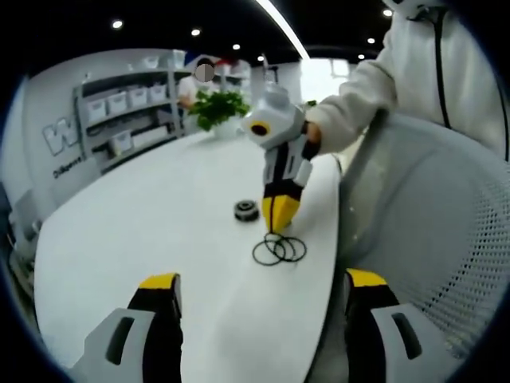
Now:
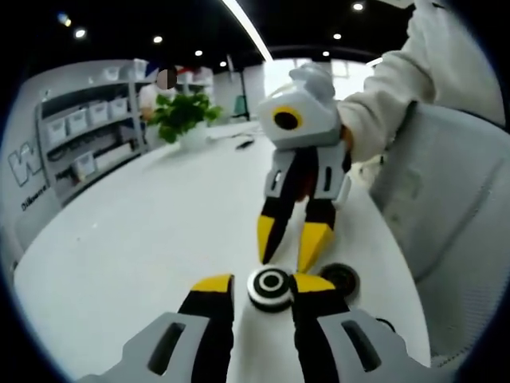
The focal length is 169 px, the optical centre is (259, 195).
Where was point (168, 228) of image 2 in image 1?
[199, 185]
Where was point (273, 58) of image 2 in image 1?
[310, 57]
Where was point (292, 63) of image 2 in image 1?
[329, 63]
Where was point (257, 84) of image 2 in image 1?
[293, 80]
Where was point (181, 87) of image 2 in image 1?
[219, 78]
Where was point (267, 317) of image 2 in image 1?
[239, 224]
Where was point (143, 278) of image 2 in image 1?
[179, 207]
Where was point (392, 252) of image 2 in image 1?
[332, 213]
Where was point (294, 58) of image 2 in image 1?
[330, 58]
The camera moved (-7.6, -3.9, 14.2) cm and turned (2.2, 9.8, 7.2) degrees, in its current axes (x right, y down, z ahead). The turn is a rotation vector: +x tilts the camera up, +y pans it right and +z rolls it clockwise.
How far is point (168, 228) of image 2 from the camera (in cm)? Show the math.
Same point in image 1: (199, 185)
Lens distortion: too large to triangulate
Estimated depth ≈ 23.8 cm
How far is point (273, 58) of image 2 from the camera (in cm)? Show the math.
Same point in image 1: (310, 57)
Lens distortion: too large to triangulate
Estimated depth ≈ 385.9 cm
